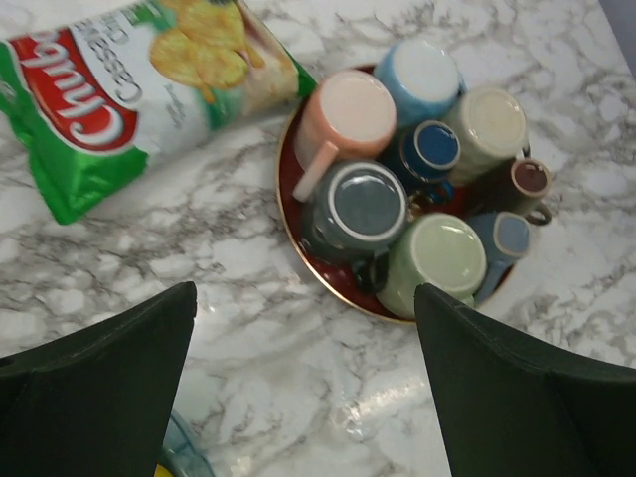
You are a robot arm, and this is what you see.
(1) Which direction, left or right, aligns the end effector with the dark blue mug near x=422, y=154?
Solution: right
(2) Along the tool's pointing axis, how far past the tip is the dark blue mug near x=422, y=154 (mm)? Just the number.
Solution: 222
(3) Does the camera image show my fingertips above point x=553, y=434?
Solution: yes
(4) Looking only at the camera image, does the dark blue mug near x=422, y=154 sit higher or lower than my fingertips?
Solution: higher
